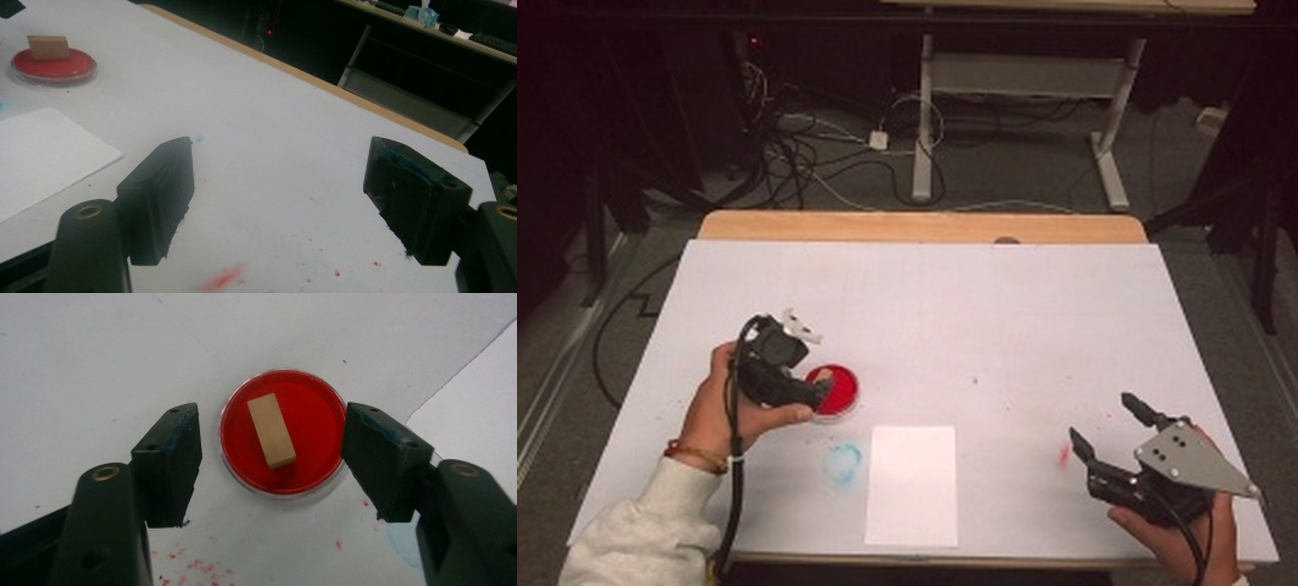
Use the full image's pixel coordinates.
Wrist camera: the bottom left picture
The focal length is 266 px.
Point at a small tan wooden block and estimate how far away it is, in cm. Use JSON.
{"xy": [272, 431], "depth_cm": 13.4}
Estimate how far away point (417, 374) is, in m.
0.171
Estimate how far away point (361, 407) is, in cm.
10.3
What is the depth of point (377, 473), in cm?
8.7
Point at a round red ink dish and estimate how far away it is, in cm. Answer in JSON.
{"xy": [311, 415], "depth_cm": 15.8}
